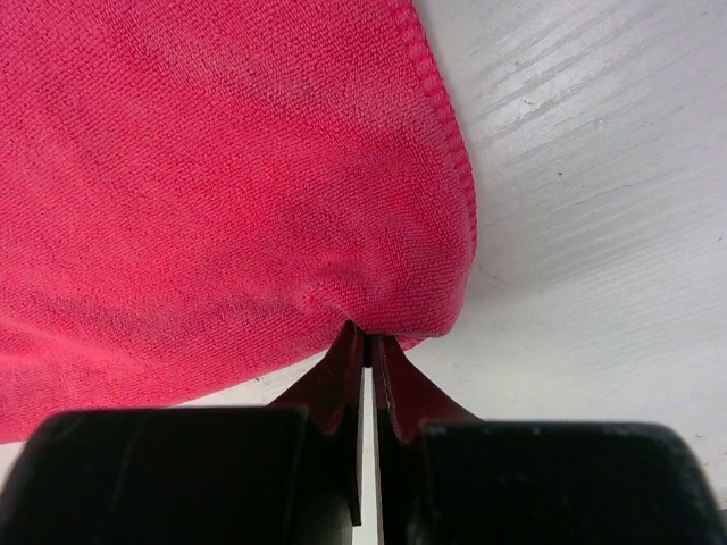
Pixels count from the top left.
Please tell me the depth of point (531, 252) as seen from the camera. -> 13.5 cm
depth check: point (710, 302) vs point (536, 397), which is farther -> Point (536, 397)
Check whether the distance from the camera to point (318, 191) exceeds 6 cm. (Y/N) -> Y
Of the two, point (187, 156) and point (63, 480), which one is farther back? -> Point (187, 156)
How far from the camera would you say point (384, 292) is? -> 13.9 cm
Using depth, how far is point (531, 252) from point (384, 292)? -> 4.6 cm
